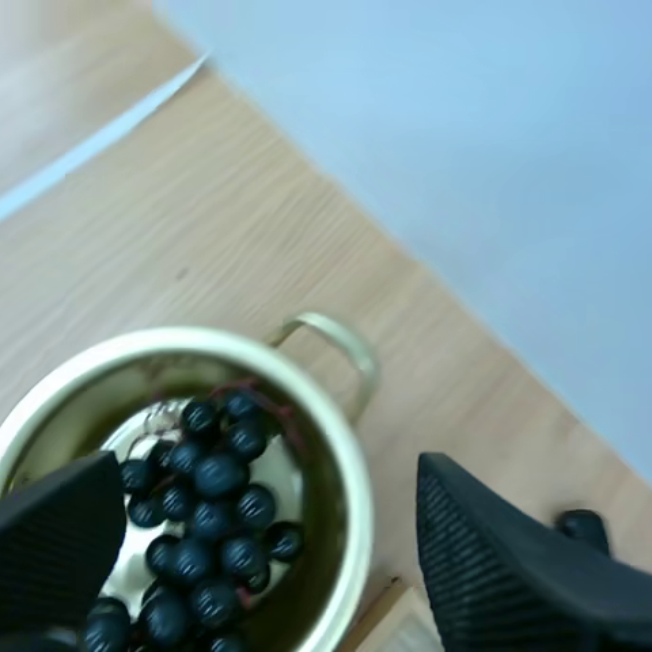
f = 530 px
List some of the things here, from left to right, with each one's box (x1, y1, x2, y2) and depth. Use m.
- dark grape bunch: [82, 388, 303, 652]; 0.216 m
- black plastic object: [554, 509, 611, 557]; 0.289 m

